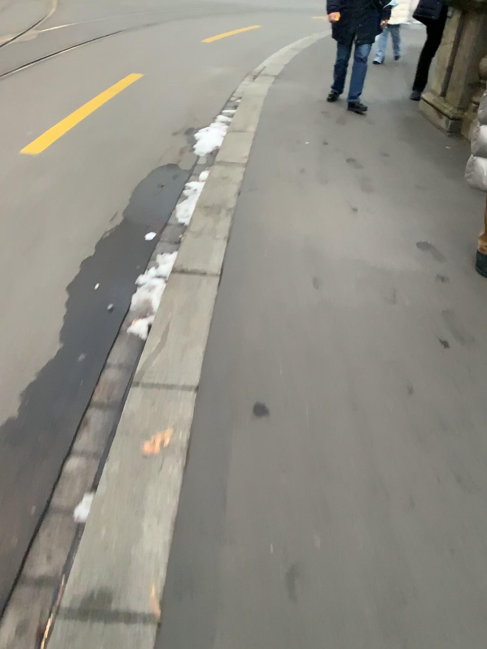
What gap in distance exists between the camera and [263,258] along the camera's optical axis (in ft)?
8.91

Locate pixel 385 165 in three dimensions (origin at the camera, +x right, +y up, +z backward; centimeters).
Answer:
(106, 113, -397)

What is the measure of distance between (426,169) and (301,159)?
91 cm

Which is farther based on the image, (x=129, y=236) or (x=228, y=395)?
(x=129, y=236)

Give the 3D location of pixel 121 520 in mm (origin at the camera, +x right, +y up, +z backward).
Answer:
(-333, -558, -1476)

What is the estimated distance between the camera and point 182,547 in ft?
4.61

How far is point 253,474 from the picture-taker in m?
1.61

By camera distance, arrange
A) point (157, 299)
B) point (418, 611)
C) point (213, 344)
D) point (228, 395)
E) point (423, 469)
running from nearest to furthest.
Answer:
1. point (418, 611)
2. point (423, 469)
3. point (228, 395)
4. point (213, 344)
5. point (157, 299)

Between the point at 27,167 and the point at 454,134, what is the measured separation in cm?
350

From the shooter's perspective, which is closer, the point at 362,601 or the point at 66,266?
the point at 362,601

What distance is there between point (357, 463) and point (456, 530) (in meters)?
0.32

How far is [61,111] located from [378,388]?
431 centimetres

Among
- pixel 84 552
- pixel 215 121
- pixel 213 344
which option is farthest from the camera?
pixel 215 121

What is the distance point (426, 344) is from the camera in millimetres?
2184

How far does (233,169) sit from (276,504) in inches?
107

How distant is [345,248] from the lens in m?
2.85

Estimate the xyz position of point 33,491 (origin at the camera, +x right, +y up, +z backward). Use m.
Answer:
(-0.64, -0.53, -1.63)

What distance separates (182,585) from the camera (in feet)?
4.33

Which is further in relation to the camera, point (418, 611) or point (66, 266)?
point (66, 266)

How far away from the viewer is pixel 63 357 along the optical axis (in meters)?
2.15

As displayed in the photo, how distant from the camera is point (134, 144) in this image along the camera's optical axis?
4395 mm

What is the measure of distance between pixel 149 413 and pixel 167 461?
211 millimetres

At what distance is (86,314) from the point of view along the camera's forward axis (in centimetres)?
240
